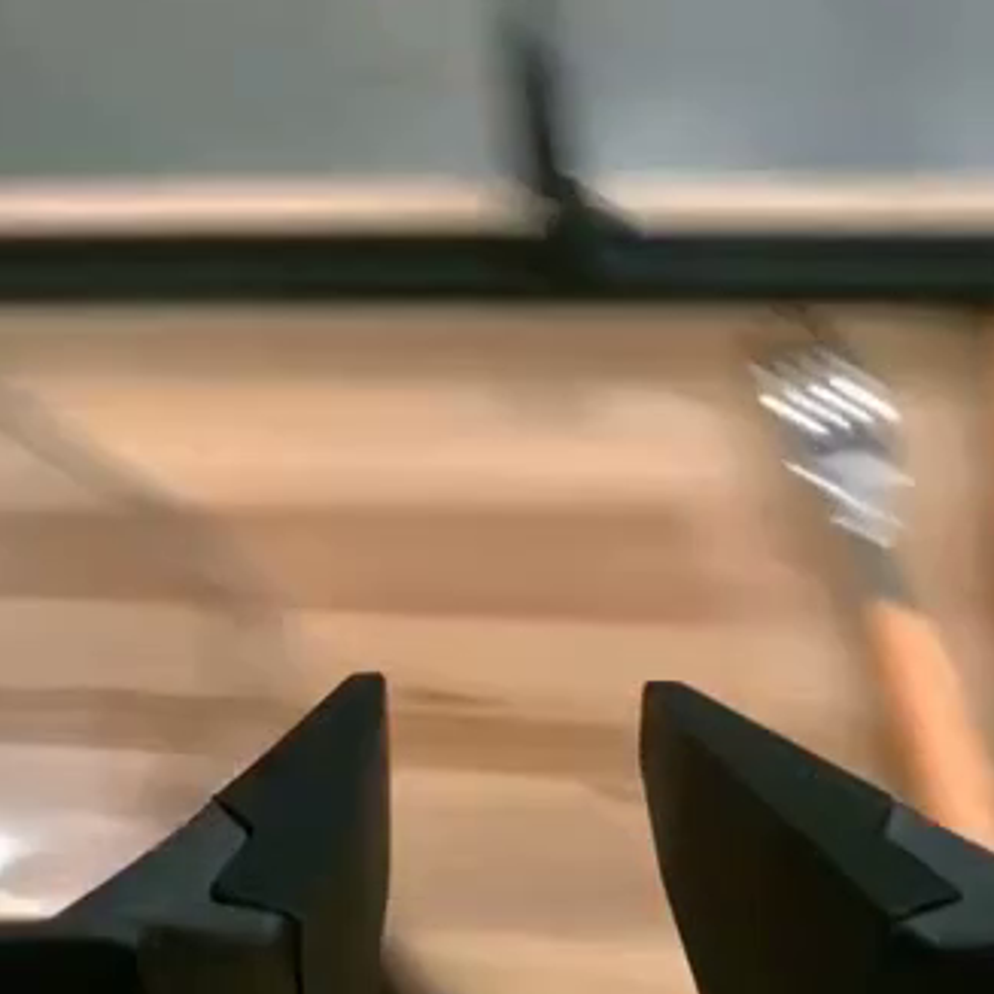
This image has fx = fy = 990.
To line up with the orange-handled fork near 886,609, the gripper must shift right.
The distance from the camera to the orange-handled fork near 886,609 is 27.5cm.
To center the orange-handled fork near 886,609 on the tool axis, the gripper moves 11.2cm right and 5.8cm down.
